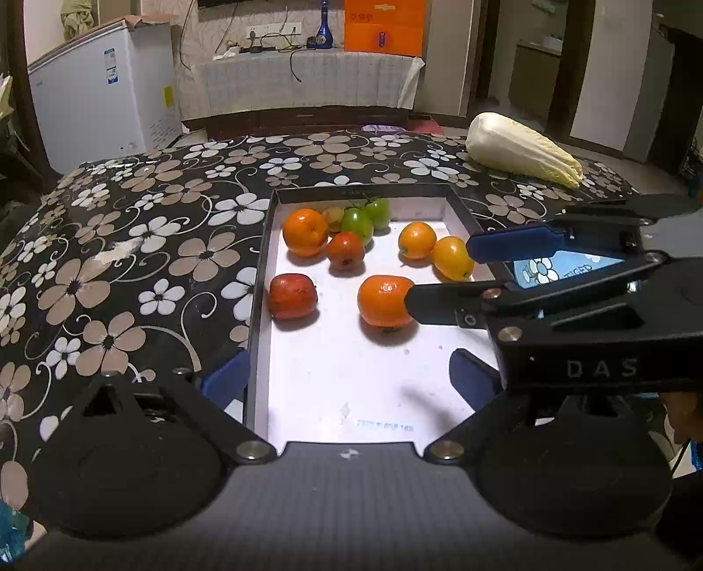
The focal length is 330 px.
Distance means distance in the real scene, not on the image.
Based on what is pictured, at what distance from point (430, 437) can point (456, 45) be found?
226.0 cm

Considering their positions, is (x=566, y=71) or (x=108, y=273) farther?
(x=566, y=71)

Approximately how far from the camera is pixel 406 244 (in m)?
0.27

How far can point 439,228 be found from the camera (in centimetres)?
32.1

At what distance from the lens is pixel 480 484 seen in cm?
4.8

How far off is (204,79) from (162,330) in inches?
67.43

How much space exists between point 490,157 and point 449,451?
18.18 inches

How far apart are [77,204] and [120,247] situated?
0.20 meters

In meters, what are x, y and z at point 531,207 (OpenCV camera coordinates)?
(0.236, -0.089, 0.375)

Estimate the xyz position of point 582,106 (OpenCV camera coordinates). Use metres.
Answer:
(1.901, -1.386, 1.916)

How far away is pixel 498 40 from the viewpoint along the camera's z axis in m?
2.47

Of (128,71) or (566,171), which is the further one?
(128,71)

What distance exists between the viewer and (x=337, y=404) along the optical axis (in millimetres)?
186

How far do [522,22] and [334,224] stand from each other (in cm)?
370.5

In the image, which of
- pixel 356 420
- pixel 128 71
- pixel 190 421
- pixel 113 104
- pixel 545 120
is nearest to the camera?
pixel 190 421

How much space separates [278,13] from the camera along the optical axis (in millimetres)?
1481

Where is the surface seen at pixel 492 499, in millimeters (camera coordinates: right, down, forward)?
(25, 39, 43)

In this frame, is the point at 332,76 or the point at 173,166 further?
the point at 332,76

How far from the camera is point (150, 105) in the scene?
137.2 cm

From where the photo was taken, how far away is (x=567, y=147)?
210.8 centimetres

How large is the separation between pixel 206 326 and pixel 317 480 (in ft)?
0.67

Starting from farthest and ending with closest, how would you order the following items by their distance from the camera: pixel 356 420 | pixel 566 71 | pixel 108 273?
1. pixel 566 71
2. pixel 108 273
3. pixel 356 420

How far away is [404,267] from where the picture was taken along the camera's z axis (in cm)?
27.6
